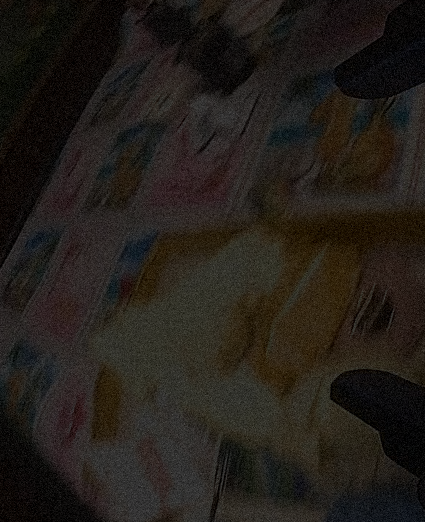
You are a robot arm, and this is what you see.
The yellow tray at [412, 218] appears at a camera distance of seven inches.
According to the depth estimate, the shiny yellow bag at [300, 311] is nine inches from the camera.
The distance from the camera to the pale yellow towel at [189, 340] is ten inches.
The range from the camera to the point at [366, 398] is four inches.
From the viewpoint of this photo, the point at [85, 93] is thirty-two inches away.
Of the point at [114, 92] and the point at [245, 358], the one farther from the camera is the point at [114, 92].
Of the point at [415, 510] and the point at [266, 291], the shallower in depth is the point at [415, 510].
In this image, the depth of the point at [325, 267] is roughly nine inches.
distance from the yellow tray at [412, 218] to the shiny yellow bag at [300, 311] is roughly three inches
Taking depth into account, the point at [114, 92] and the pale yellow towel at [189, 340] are twenty-two inches apart.
